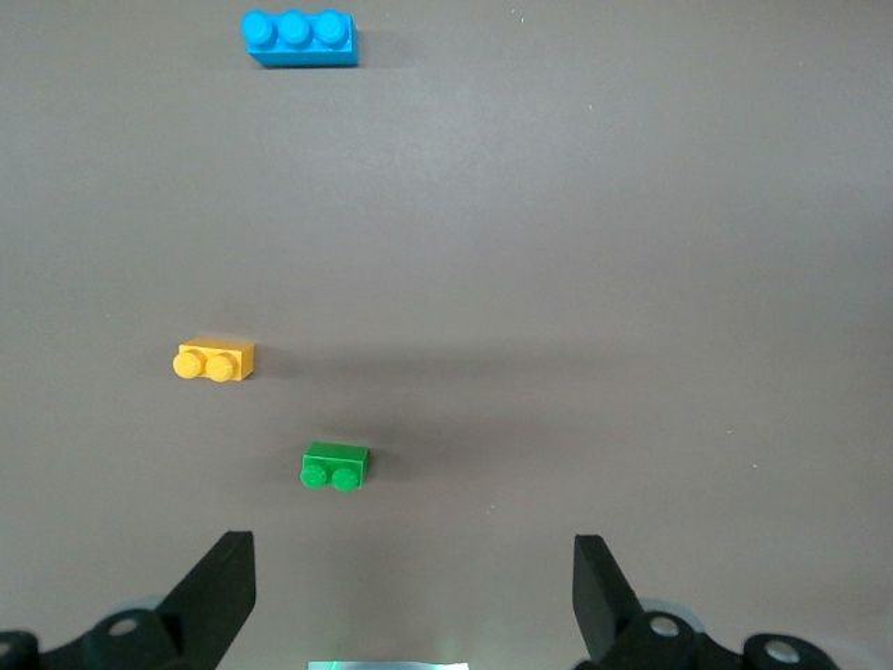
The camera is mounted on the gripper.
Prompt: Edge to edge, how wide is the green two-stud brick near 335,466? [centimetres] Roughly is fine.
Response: 5

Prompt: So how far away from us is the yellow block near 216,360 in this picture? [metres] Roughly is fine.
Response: 0.53

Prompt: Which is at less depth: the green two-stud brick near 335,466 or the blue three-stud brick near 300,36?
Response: blue three-stud brick

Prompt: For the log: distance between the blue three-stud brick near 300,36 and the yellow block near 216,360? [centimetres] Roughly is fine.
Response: 31

